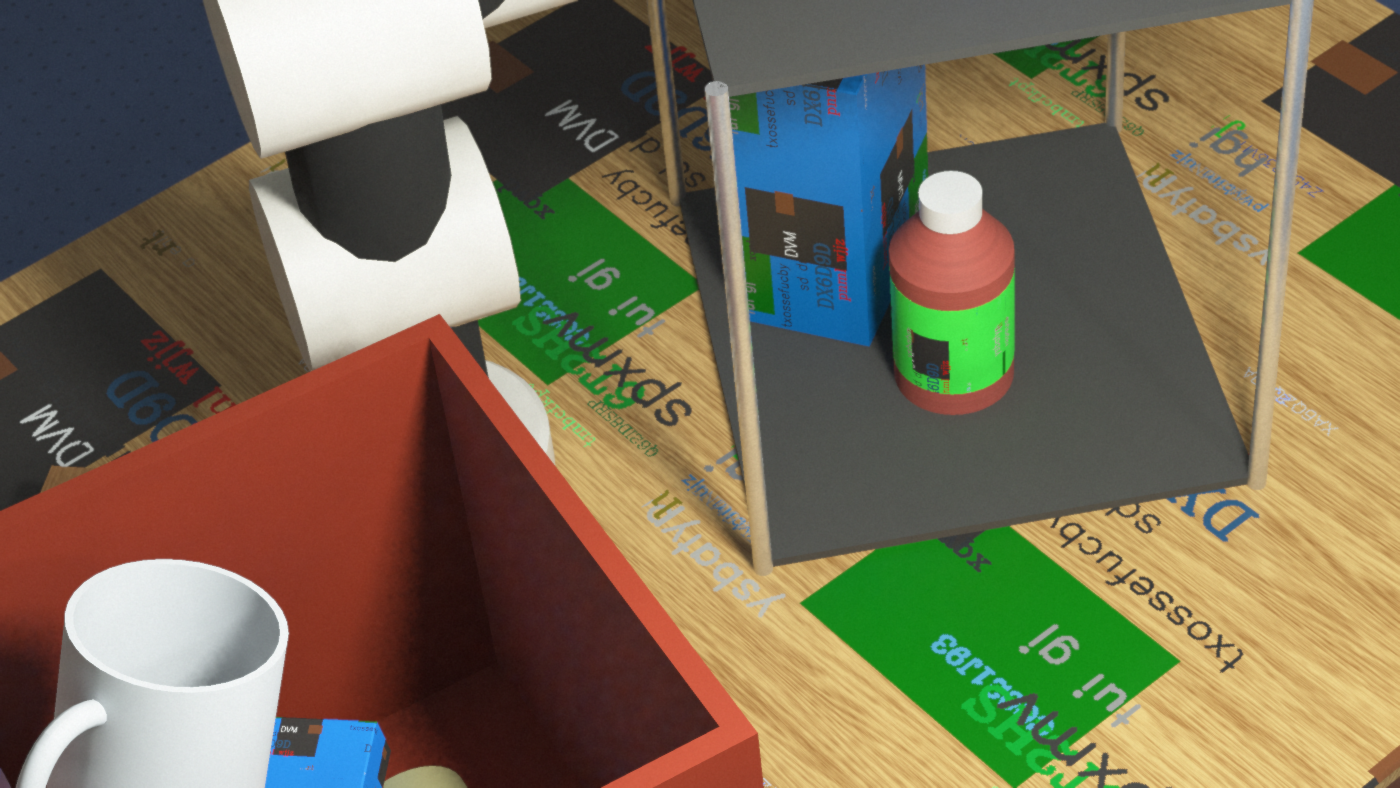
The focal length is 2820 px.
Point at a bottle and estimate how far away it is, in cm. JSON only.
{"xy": [952, 300], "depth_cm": 135.0}
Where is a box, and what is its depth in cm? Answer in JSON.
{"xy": [827, 197], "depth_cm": 137.8}
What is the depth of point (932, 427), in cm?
140.3
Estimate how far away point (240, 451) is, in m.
1.153
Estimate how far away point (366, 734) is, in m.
1.191
